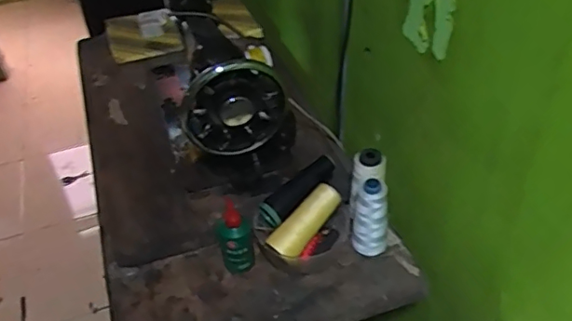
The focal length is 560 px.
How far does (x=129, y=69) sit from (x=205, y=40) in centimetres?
41.2

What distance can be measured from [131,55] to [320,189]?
0.613 metres

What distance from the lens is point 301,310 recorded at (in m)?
0.687

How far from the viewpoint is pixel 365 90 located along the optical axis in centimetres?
87.1

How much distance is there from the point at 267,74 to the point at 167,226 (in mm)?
260

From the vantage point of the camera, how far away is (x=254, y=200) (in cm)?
79.5

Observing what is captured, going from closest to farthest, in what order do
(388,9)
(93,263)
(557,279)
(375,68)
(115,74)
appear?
(557,279) < (388,9) < (375,68) < (115,74) < (93,263)

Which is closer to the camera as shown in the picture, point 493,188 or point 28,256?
point 493,188

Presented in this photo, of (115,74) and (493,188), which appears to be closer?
(493,188)

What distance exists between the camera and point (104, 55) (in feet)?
3.772

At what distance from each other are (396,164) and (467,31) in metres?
0.296

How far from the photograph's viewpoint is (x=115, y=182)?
84.2cm

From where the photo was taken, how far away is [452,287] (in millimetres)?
761

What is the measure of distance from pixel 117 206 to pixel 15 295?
3.590 feet

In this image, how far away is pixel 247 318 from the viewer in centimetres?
68.0

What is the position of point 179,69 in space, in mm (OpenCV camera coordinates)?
(-209, -178, 1091)

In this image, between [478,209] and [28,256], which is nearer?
[478,209]

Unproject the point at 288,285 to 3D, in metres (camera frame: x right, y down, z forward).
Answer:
(0.003, 0.160, 0.717)

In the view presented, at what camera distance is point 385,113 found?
85.4 cm

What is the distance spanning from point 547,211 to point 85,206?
169.5cm

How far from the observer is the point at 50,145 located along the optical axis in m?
2.257

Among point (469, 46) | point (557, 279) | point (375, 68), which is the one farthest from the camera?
point (375, 68)

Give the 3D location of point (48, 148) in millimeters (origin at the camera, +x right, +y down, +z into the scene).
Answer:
(-968, -49, 2264)
